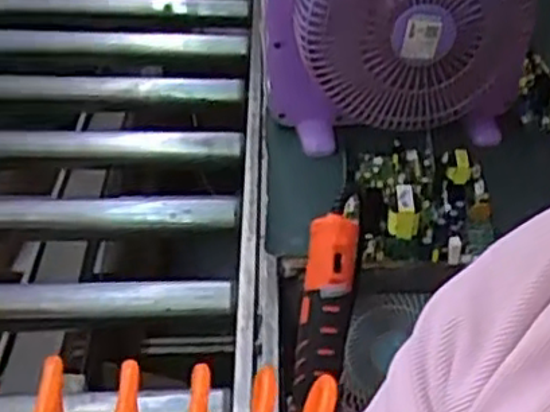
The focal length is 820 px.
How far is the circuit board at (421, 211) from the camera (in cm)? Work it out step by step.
Edges: (348, 210), (491, 210)
True size ≈ 15.5 cm
Size in pixels = 491 − 348 = 143 px
Distance from the camera = focal length × true size / size in pixels = 820 × 15.5 / 143 = 88.9 cm
